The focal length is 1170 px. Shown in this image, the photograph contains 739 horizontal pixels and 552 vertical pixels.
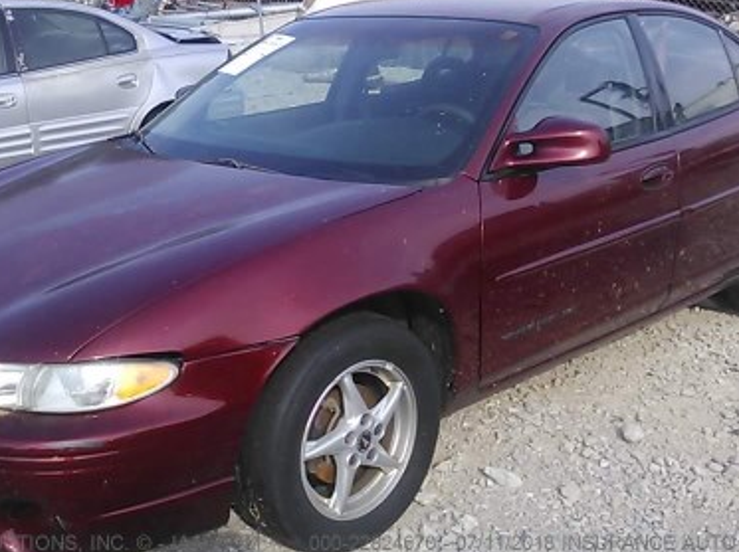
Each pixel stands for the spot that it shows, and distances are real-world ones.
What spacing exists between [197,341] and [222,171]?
3.36ft

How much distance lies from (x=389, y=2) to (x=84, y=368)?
95.3 inches

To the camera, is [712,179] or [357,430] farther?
[712,179]

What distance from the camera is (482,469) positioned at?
3975 millimetres

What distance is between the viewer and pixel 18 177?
13.6 feet

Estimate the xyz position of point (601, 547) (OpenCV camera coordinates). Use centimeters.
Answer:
(69, 81, 352)

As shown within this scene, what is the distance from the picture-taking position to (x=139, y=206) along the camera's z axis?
141 inches

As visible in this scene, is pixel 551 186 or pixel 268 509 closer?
pixel 268 509

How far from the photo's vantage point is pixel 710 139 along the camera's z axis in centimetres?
460

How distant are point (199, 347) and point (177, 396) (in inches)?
5.5

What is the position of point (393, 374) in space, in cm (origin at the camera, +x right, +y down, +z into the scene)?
(7, 29, 343)

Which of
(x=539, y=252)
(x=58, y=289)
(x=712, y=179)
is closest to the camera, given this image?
(x=58, y=289)

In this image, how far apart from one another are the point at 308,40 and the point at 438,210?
1.34 meters

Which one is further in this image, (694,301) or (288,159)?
(694,301)

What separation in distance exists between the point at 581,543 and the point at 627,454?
2.17ft

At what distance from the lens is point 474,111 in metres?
3.84

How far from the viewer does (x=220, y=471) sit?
3.05m

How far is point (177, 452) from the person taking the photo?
2.93 m

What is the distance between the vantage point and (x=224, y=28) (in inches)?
563

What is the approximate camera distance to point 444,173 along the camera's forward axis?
3658 mm

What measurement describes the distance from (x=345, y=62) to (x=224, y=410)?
180 centimetres

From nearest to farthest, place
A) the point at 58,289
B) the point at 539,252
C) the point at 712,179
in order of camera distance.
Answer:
1. the point at 58,289
2. the point at 539,252
3. the point at 712,179

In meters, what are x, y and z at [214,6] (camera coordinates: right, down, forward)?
(-2.27, -3.96, 17.13)
